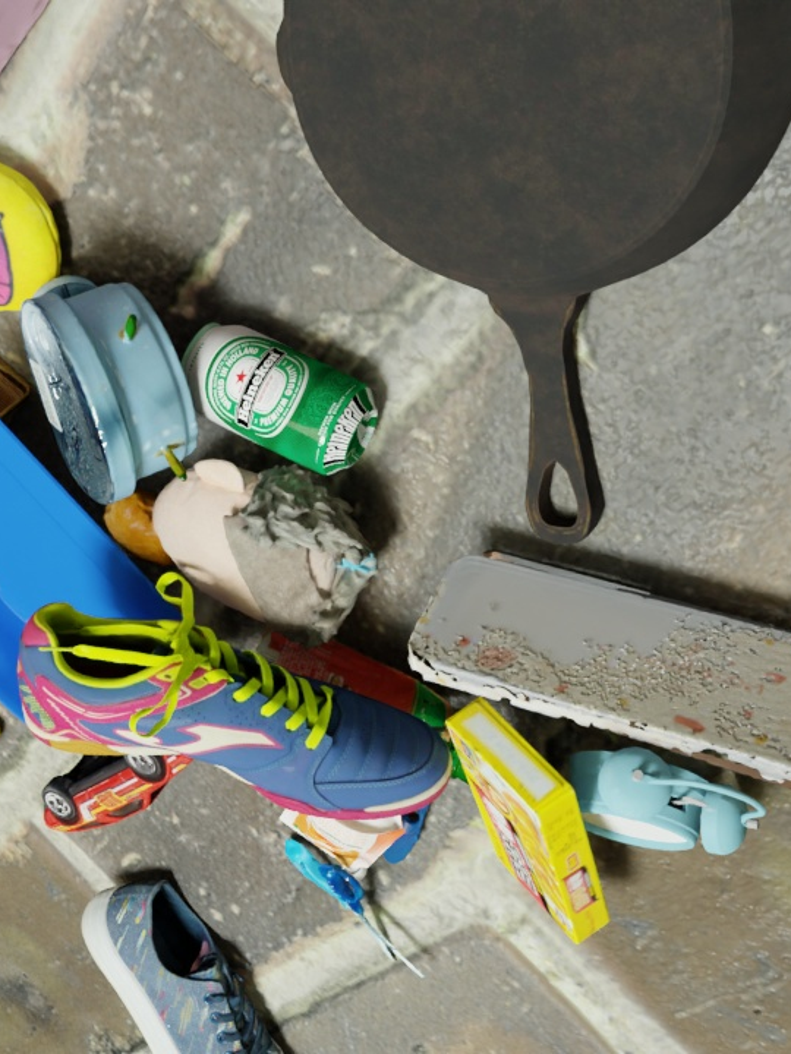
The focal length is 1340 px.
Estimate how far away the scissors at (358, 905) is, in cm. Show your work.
Opposite edges: (284, 844), (422, 973)
Actual size across the view ≈ 12.6 cm
Size in pixels = sqrt((422 - 284)^2 + (973 - 844)^2) = 189 px
Distance from the camera = focal length * actual size / size in pixels = 1340 * 12.6 / 189 = 89.3 cm
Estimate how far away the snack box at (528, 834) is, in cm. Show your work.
Opposite edges: (479, 698), (579, 942)
Actual size across the view ≈ 14.2 cm
Size in pixels = sqrt((579 - 479)^2 + (942 - 698)^2) = 264 px
Distance from the camera = focal length * actual size / size in pixels = 1340 * 14.2 / 264 = 72.1 cm
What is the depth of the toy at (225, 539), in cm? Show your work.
Opposite edges: (109, 504), (334, 636)
Actual size across the view ≈ 14.8 cm
Size in pixels = sqrt((334 - 109)^2 + (636 - 504)^2) = 261 px
Distance from the camera = focal length * actual size / size in pixels = 1340 * 14.8 / 261 = 76.0 cm
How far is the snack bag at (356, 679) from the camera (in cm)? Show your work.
Opposite edges: (262, 637), (448, 711)
Actual size across the view ≈ 11.7 cm
Size in pixels = sqrt((448 - 262)^2 + (711 - 637)^2) = 200 px
Distance from the camera = focal length * actual size / size in pixels = 1340 * 11.7 / 200 = 78.4 cm
